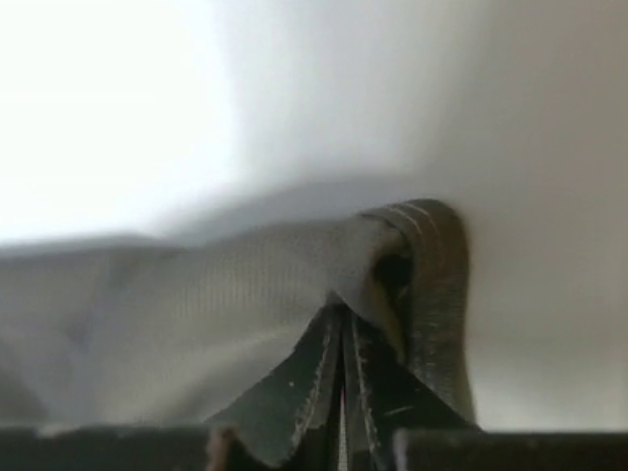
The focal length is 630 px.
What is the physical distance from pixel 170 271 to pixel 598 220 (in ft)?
0.426

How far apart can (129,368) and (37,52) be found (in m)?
0.109

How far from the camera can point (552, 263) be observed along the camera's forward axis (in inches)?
5.46

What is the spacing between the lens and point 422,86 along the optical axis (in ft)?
0.452

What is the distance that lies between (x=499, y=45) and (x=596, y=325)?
2.60 inches

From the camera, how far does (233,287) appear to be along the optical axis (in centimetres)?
18.9

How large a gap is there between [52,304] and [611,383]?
19.9 centimetres

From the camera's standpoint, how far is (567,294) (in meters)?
0.140

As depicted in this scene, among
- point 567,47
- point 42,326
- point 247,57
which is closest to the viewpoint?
point 567,47

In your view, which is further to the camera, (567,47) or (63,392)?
(63,392)

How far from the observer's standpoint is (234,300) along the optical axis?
19.0 centimetres

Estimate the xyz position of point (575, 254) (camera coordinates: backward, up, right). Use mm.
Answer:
(-135, -4, 57)

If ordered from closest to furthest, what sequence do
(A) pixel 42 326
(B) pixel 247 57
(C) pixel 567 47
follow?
(C) pixel 567 47 → (B) pixel 247 57 → (A) pixel 42 326

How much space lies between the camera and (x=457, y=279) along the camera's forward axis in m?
0.152

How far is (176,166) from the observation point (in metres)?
0.186

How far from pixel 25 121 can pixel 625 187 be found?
185mm

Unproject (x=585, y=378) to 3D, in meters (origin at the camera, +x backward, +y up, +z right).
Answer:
(-0.147, -0.034, 0.065)

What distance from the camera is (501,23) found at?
12.4 centimetres

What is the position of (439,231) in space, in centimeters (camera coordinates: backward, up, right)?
(-14.5, 0.1, 2.9)

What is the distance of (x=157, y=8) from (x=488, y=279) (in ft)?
0.357

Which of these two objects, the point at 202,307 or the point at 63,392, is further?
the point at 63,392

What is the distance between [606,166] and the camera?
0.409 ft

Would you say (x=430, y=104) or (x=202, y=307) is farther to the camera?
(x=202, y=307)
